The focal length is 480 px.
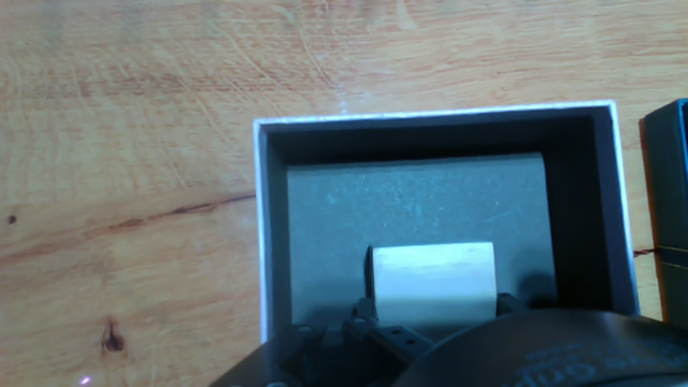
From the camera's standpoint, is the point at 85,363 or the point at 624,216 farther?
the point at 85,363

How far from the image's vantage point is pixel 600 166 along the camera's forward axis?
0.667ft

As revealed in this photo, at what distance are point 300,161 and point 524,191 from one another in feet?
0.398

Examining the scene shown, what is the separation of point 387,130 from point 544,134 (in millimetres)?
80

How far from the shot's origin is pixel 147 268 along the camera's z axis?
26.4 centimetres

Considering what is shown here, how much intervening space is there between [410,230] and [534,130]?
80mm

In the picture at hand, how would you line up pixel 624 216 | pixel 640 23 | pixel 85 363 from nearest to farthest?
pixel 624 216
pixel 85 363
pixel 640 23

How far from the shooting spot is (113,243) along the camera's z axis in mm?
265

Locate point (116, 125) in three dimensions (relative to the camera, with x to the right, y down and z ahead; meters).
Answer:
(-0.130, -0.039, 0.272)

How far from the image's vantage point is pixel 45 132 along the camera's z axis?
0.271m

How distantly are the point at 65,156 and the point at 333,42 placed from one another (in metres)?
0.162

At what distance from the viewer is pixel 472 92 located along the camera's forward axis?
10.81 inches

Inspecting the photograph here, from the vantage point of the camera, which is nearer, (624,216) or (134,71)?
(624,216)

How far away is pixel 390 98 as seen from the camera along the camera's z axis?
0.274 meters

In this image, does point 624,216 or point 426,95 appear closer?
point 624,216

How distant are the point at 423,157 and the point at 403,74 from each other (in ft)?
0.164

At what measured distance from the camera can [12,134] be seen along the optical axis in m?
0.270

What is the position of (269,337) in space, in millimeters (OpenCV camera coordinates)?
(-31, 54, 186)

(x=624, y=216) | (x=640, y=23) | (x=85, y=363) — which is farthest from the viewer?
(x=640, y=23)

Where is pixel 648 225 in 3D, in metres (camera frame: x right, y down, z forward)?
(0.163, 0.016, 0.268)

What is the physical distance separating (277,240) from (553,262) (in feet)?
0.480

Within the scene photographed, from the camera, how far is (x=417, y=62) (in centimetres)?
27.6

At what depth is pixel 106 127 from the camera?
271 millimetres
